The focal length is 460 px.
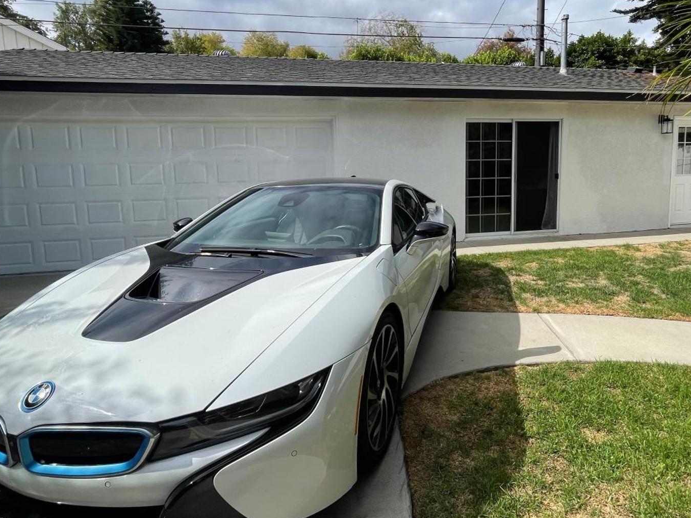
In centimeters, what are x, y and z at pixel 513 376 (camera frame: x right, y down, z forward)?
(118, 80, 321)

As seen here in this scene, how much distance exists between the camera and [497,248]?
24.6ft

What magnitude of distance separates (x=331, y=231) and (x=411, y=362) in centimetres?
102

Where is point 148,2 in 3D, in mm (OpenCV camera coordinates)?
(-13201, -17335, 30040)

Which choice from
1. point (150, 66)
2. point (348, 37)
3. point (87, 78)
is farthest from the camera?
point (348, 37)

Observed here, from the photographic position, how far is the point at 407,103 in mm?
7455

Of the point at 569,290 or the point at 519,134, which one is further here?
the point at 519,134

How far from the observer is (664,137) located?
8.31 metres

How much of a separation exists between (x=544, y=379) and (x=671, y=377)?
85 centimetres

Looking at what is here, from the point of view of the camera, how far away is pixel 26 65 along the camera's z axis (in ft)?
23.1

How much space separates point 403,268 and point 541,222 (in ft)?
23.3

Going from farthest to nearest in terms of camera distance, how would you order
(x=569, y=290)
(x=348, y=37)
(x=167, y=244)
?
(x=348, y=37) → (x=569, y=290) → (x=167, y=244)

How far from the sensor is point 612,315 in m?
4.32

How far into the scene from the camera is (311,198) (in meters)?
3.40

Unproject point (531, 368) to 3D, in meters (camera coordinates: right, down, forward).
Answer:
(1.35, 0.78, 3.30)

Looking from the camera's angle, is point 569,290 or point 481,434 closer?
point 481,434

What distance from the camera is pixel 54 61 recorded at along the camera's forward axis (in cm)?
762

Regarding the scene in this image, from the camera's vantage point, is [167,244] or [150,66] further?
[150,66]

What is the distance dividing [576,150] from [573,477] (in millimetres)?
7375

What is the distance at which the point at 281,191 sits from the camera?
3590 millimetres

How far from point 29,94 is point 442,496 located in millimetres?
7509

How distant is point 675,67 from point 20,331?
11.3ft

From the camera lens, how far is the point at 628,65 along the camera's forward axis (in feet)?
66.9
